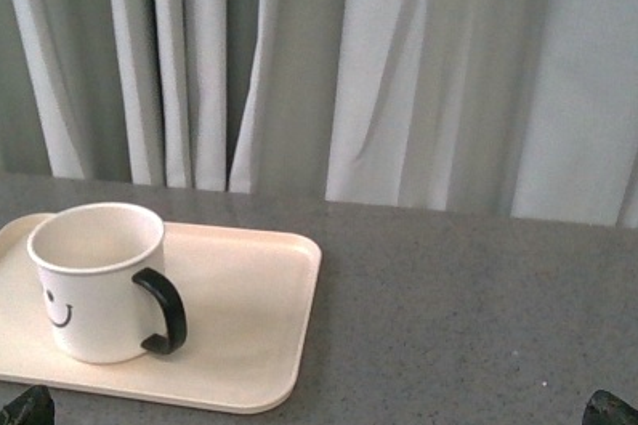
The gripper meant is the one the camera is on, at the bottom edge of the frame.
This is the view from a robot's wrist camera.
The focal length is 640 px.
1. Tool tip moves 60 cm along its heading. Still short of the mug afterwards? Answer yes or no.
No.
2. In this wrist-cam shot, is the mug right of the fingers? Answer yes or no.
No.
